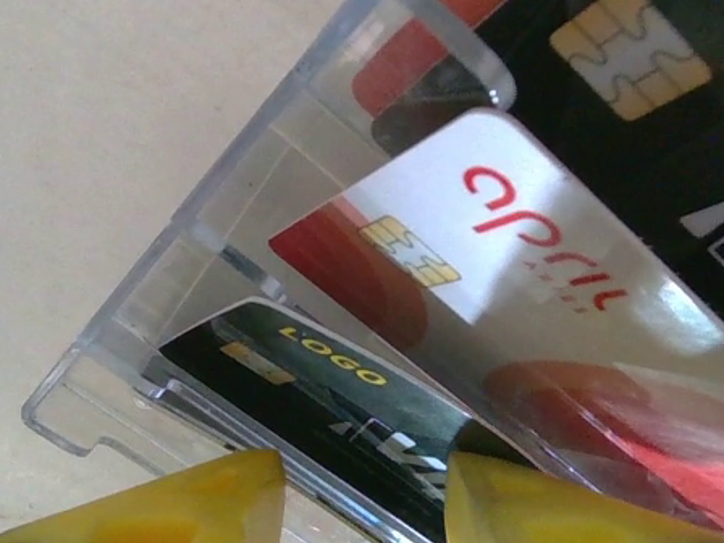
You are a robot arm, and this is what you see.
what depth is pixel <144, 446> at 14.3 cm
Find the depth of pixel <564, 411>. 8.1 cm
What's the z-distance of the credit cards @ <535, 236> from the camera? 5.7 cm
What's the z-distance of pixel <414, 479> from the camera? 10.5 cm
